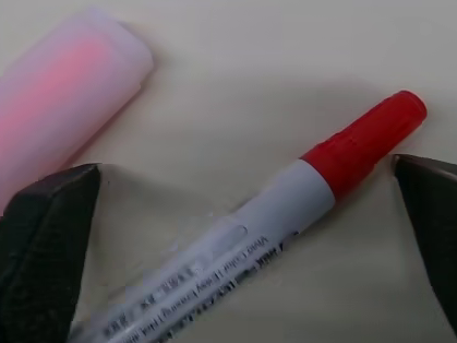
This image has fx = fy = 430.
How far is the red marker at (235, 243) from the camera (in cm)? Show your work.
Physical span ~ 1.3 cm
Endpoints: (219, 223), (256, 270)
Apparent span = sqrt((256 - 219)**2 + (270 - 223)**2) = 60 px
Distance = focal length * physical span / apparent span = 430 * 1.3 / 60 = 9.3 cm
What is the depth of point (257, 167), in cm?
10.5
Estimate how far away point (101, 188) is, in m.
0.105
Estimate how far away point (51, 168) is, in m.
0.103
